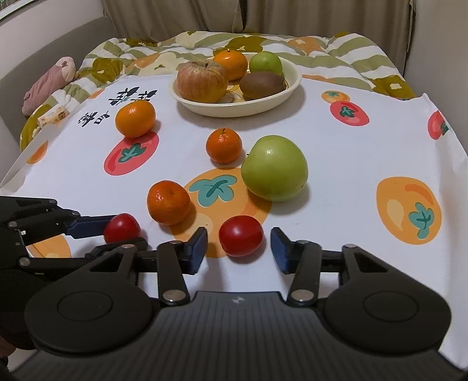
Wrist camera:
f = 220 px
deeper object, the big green apple near (273, 171) vs the red apple near (202, 81)	The red apple
the big green apple near (273, 171) - width	0.052 m
the bowl depth (from camera)	0.243 m
